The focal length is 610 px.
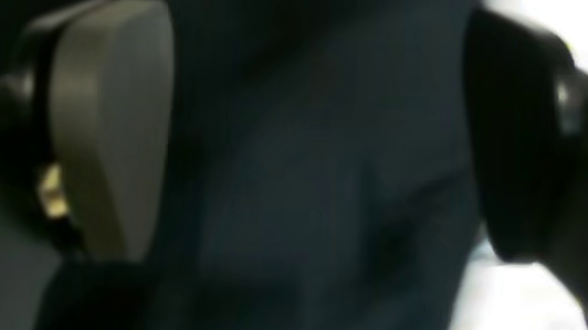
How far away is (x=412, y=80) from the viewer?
0.747ft

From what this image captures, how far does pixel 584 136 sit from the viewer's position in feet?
0.26

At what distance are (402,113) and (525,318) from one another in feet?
0.36

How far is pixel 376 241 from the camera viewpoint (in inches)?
9.11

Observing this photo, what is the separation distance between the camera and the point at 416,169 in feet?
0.76

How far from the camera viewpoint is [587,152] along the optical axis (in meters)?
0.08

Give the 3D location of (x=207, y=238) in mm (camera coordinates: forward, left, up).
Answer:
(227, 31, -26)

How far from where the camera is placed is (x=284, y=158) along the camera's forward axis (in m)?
0.22

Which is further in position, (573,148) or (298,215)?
(298,215)

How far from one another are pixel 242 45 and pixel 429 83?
0.07 m

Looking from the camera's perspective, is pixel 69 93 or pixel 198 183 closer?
pixel 69 93

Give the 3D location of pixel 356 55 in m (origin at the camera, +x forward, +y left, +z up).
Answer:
(0.224, -0.024, 0.041)

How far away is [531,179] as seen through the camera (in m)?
0.09

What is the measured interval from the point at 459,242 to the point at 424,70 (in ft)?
0.22

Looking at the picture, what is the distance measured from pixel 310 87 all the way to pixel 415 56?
0.139 ft

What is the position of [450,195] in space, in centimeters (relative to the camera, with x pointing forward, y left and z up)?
(23.3, -6.0, -1.1)

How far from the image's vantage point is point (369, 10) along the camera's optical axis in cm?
22.3

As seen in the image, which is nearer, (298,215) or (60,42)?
(60,42)

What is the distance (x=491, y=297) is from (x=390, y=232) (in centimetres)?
6.4

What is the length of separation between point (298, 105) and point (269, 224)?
0.147 ft

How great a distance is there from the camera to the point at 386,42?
8.87 inches
